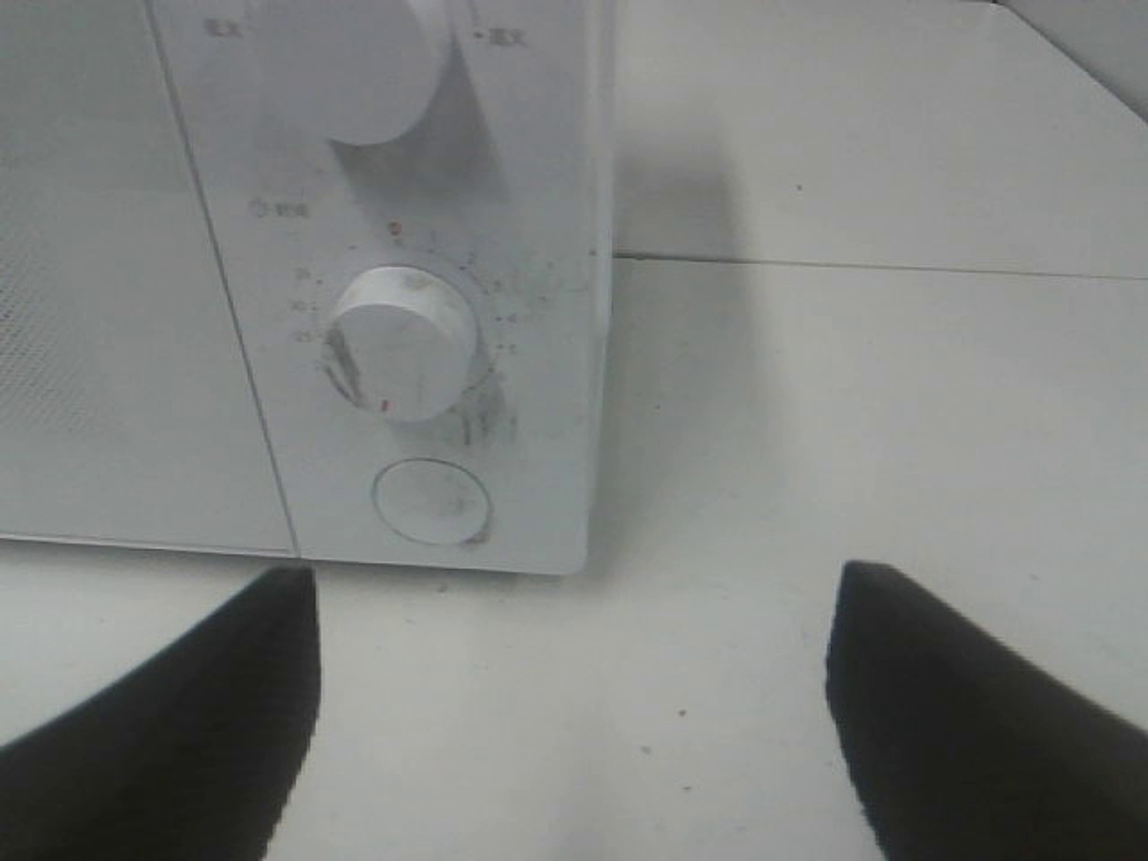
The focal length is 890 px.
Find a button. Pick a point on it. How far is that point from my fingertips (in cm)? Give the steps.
Where the fingertips would meet: at (574, 629), depth ≈ 12.0 cm
Button: at (427, 501), depth ≈ 27.1 cm
Forward = object depth - fingertip depth = 27.1 - 12.0 = 15.1 cm
Right of the fingertips ≈ -4.4 cm
Down from the fingertips ≈ 0.1 cm
Distance = √(forward² + right² + down²) = √(15.1² + (-4.4)² + 0.1²) = 15.7 cm
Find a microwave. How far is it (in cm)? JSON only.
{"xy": [305, 228], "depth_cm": 21.9}
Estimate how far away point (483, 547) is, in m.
0.282
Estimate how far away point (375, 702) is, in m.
0.269
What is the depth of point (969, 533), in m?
0.334
